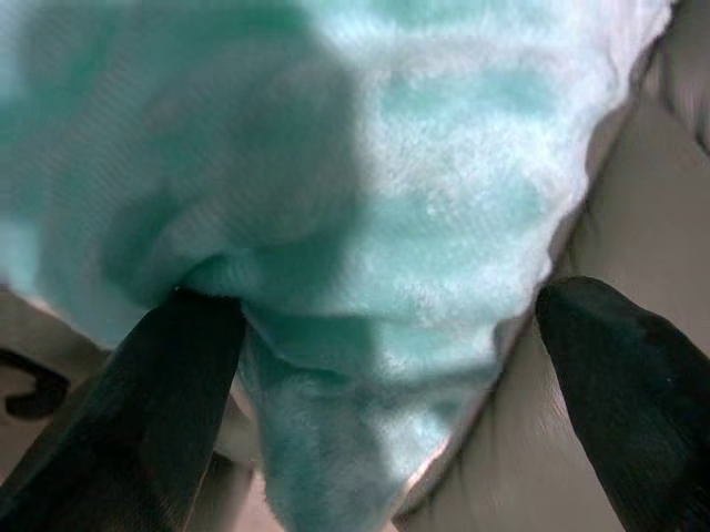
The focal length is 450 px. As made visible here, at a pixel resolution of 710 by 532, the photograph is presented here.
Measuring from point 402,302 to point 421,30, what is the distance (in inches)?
1.77

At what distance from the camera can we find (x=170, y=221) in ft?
0.238

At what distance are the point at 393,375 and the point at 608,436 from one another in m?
0.039

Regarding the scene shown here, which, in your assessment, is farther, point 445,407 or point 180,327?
point 445,407

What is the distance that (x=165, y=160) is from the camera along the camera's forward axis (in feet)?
0.223

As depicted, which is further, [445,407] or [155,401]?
[445,407]

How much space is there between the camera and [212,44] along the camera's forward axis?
0.063 m

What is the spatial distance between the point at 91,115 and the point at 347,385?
67mm

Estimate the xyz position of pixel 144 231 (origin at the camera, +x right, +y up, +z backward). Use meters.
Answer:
(-0.035, 0.005, -0.074)

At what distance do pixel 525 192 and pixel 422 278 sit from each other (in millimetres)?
24

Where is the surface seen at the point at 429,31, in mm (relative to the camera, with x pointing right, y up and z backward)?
(11, 34, -67)

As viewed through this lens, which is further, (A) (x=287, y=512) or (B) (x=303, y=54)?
(A) (x=287, y=512)

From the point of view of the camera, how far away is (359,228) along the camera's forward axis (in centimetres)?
7.3

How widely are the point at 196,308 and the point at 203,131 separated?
0.030 m

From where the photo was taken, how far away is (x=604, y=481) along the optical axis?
0.077 meters

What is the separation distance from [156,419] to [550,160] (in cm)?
7.5

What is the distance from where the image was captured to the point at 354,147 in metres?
0.067

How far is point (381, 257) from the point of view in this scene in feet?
0.252

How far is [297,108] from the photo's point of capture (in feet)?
0.215

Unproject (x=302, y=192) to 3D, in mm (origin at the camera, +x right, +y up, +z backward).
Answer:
(-8, 11, -69)

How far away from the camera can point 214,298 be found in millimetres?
81
